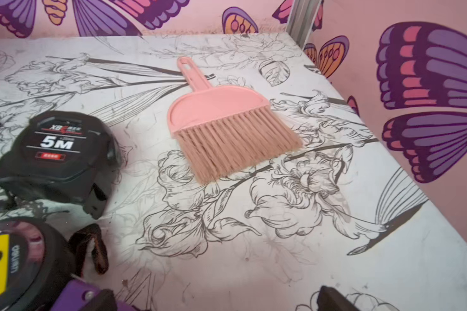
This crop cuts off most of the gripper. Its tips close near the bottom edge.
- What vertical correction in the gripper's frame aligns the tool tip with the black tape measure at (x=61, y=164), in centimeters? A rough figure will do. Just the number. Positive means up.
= 3
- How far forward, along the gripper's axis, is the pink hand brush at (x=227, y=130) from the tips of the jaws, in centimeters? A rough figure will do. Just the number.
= 15
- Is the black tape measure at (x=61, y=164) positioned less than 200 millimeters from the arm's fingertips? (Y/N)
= Y
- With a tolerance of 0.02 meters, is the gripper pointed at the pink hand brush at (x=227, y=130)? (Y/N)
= N
